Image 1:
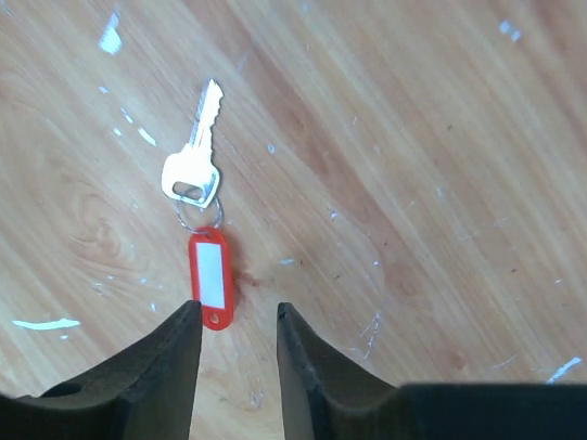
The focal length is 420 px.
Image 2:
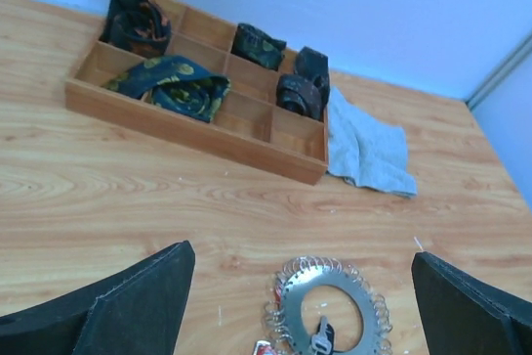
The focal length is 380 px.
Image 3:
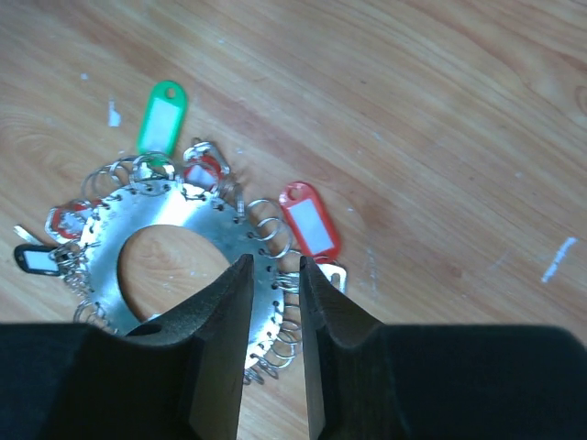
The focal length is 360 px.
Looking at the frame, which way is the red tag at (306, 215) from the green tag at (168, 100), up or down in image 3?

down

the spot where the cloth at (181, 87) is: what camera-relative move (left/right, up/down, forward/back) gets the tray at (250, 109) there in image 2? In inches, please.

left: 3.3 inches / up: 0.4 inches / back: 2.8 inches

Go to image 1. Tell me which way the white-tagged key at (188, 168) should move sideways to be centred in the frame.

right

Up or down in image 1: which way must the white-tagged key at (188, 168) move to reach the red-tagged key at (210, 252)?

down

